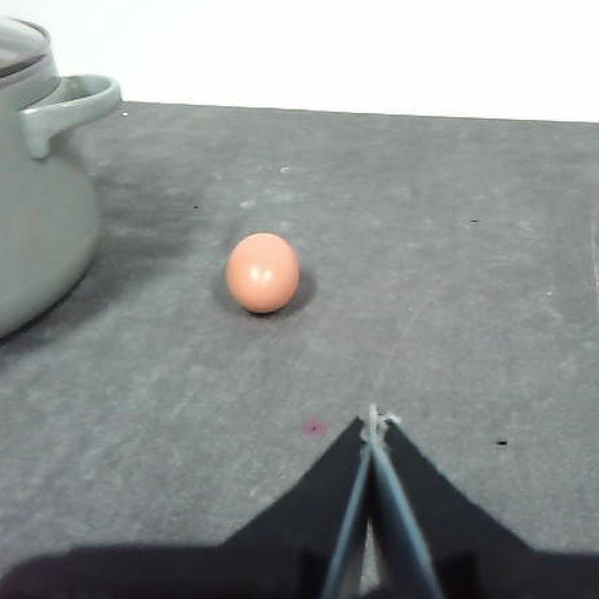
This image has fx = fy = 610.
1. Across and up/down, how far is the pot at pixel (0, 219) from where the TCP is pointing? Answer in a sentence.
Go 180 mm to the left and 7 mm up.
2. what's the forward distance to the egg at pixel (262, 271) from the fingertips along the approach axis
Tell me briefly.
The egg at pixel (262, 271): 220 mm.
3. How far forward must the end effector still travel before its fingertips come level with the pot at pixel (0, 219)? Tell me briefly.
About 176 mm along the axis.
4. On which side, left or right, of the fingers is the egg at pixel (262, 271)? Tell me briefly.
Left, that's it.
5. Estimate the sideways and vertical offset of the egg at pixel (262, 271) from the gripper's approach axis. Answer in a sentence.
To center the egg at pixel (262, 271) on the tool axis, the gripper moves 66 mm to the left and 32 mm down.
